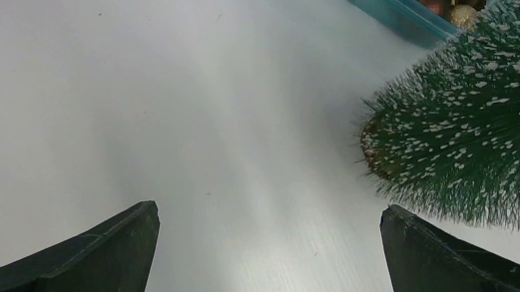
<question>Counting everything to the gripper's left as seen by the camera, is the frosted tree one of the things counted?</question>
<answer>No</answer>
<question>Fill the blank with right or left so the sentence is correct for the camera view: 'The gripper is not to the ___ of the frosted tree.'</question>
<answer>Right</answer>
